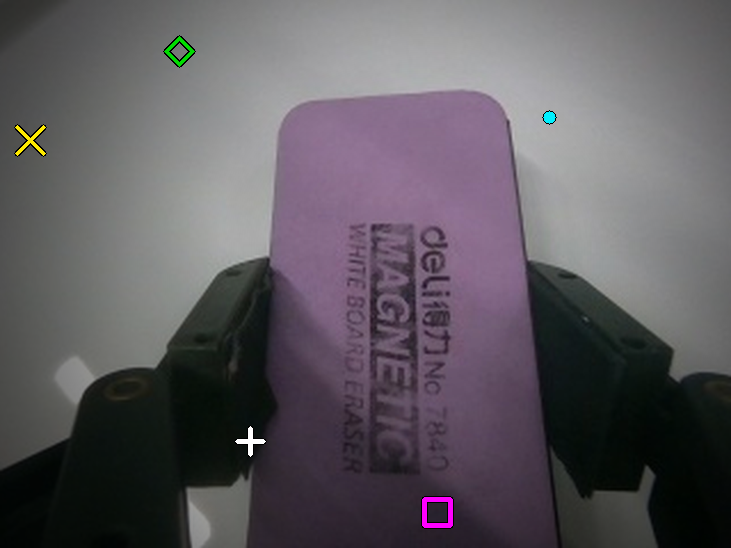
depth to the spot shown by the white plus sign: 7.5 centimetres
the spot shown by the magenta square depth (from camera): 7.4 centimetres
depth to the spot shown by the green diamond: 16.0 centimetres
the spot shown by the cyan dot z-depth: 13.9 centimetres
